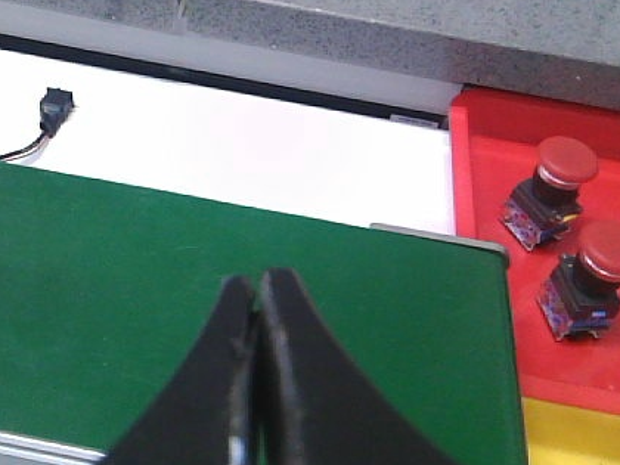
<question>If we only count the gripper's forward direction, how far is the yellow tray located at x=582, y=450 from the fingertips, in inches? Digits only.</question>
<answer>8.4</answer>
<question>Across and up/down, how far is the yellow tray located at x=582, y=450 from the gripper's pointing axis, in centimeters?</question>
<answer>17.4 to the right; 22.9 down</answer>
